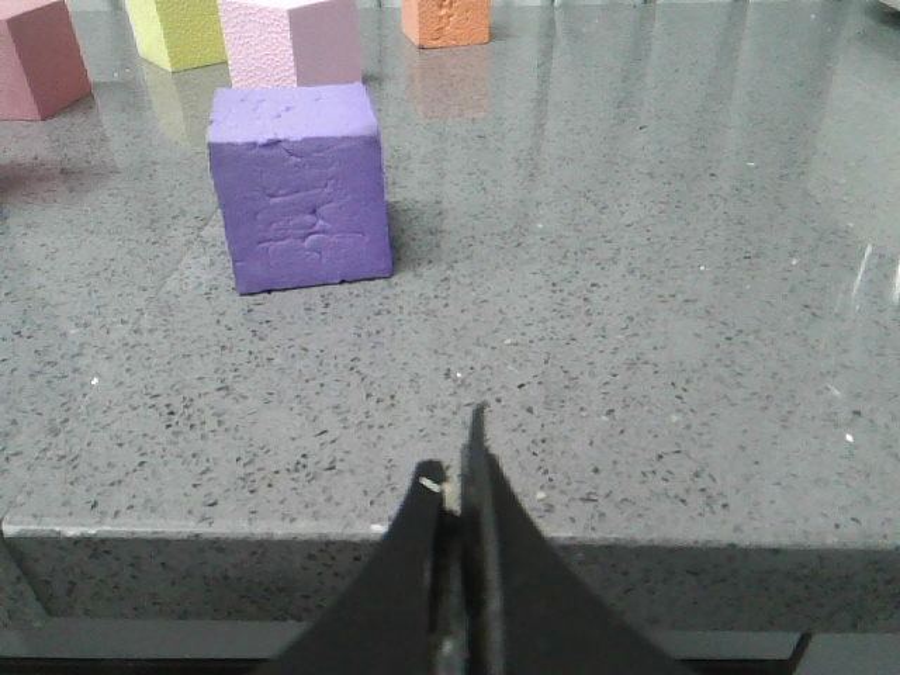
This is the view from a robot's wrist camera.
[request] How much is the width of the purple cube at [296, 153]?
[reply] ~5.7 cm
